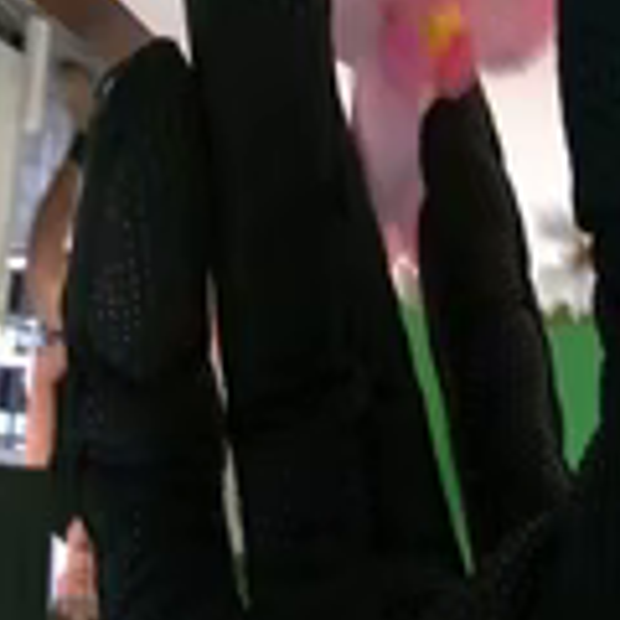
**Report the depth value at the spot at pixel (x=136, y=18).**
17.7 cm

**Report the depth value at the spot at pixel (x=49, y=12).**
18.6 cm

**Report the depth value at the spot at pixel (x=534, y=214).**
24.9 cm

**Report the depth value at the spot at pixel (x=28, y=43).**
204.4 cm

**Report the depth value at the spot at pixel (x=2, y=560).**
66.7 cm

